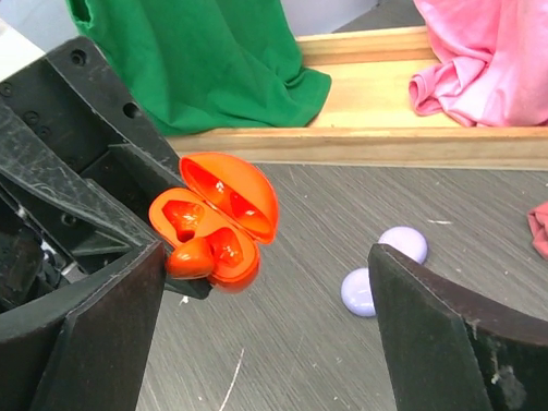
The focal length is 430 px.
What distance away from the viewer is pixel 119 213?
0.169 metres

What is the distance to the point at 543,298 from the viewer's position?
0.383 metres

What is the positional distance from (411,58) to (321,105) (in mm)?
156

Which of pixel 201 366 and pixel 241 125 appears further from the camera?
pixel 241 125

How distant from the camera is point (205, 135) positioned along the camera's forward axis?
1.907 feet

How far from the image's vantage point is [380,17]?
0.769 metres

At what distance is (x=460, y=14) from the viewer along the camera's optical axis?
54.5 centimetres

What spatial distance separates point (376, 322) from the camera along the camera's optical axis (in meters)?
0.408

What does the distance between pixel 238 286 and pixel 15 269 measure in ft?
1.099

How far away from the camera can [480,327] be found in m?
0.075

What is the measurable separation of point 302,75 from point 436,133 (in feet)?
0.879

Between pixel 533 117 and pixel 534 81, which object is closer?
pixel 534 81

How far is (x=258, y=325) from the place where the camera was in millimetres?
436

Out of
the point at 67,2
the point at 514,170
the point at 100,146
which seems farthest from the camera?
the point at 514,170

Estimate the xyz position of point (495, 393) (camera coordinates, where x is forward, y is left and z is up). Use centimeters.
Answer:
(6.7, -3.5, -2.9)

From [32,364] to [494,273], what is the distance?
1.393ft

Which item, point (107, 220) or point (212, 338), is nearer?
point (107, 220)

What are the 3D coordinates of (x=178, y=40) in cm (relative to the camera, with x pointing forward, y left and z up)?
(54.3, 12.3, 21.0)

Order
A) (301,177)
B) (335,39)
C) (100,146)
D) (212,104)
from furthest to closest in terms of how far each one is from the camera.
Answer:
(335,39)
(212,104)
(301,177)
(100,146)

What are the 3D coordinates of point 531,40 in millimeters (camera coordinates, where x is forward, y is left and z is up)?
(394, -239, 153)

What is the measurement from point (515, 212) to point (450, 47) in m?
0.257

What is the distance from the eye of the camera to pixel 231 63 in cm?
58.8

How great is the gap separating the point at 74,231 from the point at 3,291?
25.6cm
